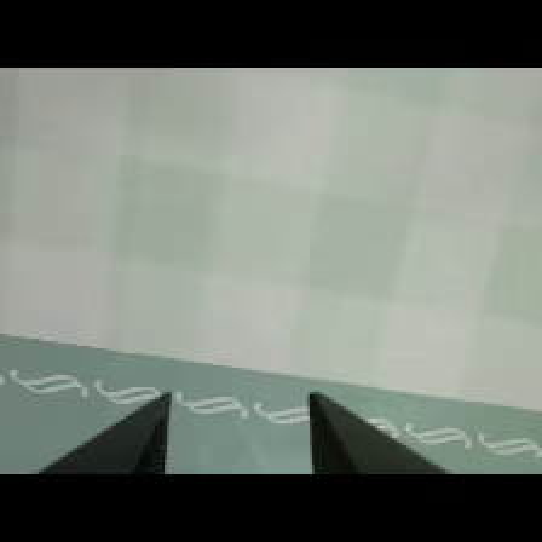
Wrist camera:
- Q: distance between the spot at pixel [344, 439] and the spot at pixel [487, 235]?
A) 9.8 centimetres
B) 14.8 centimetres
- B) 14.8 centimetres
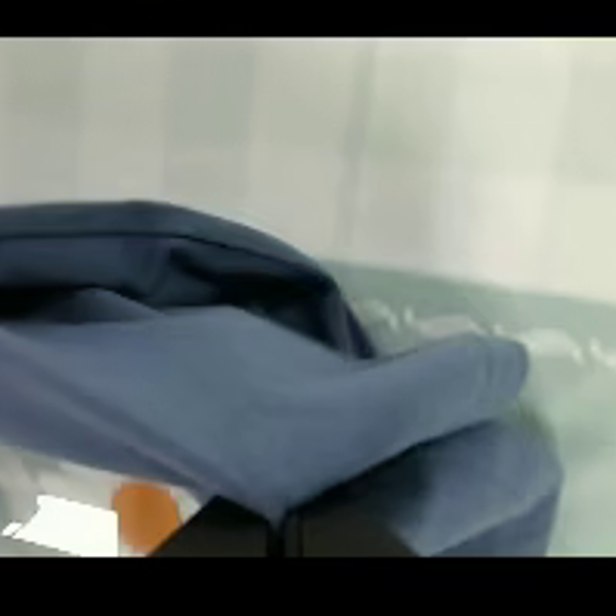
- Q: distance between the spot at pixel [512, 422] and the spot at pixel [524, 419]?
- 0.9 centimetres
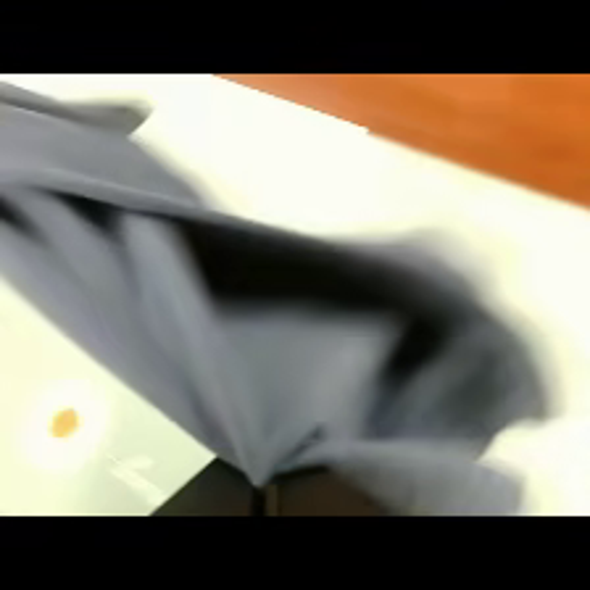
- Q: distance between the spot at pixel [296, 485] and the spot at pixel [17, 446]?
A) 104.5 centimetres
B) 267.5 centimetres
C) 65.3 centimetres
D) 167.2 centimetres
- C) 65.3 centimetres
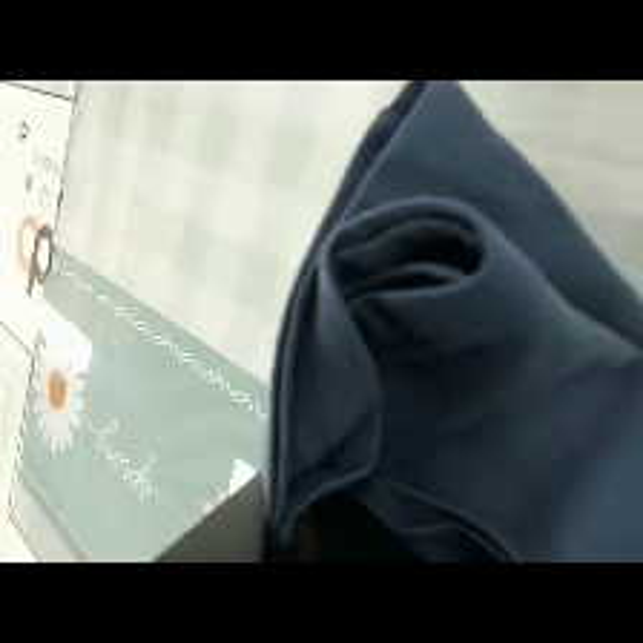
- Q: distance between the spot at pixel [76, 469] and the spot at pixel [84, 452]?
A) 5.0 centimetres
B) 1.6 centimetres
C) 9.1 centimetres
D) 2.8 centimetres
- D) 2.8 centimetres
